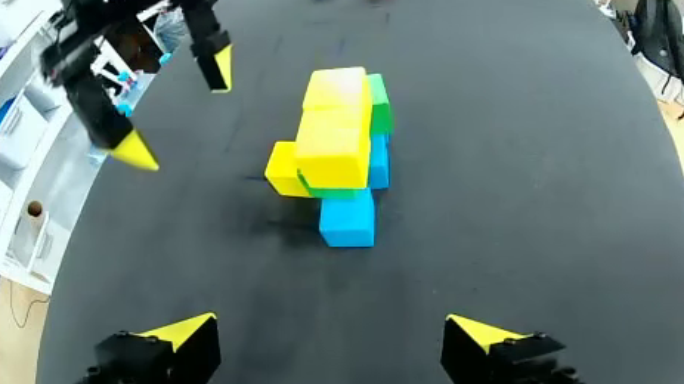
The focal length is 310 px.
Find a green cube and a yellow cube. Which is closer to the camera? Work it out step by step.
Green cube: pixel (381, 114), depth ≈ 19.2 cm
Yellow cube: pixel (279, 170), depth ≈ 21.8 cm
Depths: 19.2 < 21.8
Closer: green cube
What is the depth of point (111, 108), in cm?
14.4
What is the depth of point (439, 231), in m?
0.200
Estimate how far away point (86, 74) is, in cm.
12.3
